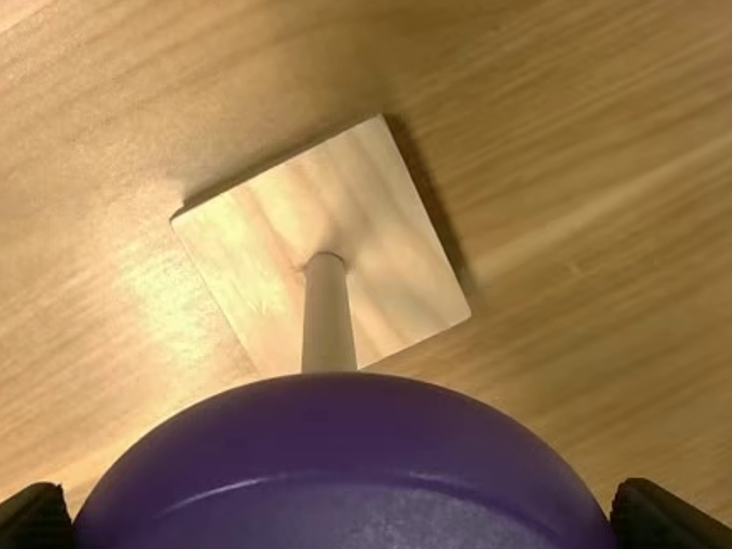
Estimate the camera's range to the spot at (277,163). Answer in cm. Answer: 23.4 cm.
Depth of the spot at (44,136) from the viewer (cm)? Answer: 23.8 cm.
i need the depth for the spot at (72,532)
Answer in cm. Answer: 7.9 cm.
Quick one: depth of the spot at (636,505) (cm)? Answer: 7.9 cm.
